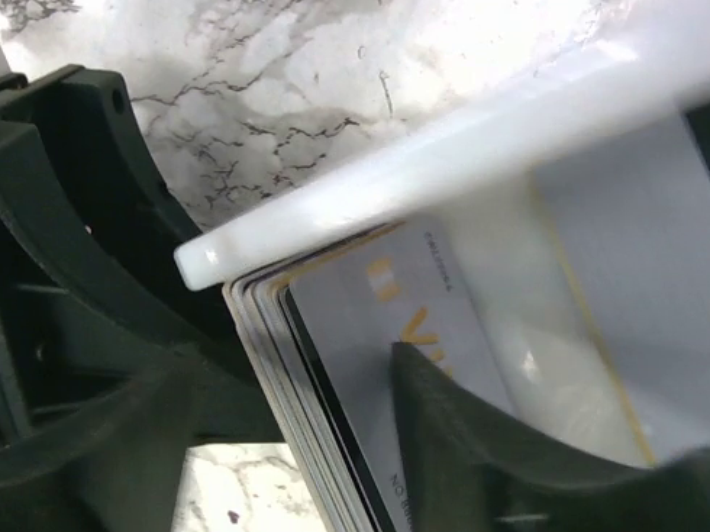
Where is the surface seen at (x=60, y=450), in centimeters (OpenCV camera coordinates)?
(-4.1, 2.6, 7.6)

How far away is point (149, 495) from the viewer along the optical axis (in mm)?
100

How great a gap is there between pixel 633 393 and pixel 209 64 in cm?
17.6

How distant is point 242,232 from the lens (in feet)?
0.405

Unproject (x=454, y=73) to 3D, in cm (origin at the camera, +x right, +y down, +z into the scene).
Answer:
(2.7, -5.3, 15.8)

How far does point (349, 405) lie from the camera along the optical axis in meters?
0.135

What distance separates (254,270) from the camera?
13.0cm

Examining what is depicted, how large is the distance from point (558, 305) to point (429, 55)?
0.078 metres

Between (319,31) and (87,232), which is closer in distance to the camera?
(87,232)

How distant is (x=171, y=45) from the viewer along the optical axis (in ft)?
0.708

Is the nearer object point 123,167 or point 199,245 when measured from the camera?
point 199,245

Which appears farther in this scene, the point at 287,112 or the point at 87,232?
the point at 287,112

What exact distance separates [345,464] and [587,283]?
79 millimetres

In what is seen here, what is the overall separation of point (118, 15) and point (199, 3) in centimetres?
4.9

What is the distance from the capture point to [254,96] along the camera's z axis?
0.200 meters

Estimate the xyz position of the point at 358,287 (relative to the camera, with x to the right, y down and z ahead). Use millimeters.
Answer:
(1, 5, 140)

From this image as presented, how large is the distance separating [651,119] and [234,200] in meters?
0.145

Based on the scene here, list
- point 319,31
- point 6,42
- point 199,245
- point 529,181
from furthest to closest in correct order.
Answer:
point 6,42 → point 319,31 → point 529,181 → point 199,245

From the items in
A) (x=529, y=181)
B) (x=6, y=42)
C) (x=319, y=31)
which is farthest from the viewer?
(x=6, y=42)

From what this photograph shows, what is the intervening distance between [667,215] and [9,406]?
17.7 centimetres

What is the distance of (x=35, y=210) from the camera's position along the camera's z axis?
128mm

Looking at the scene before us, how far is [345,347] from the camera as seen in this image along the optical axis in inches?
5.33

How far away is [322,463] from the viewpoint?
0.144 meters
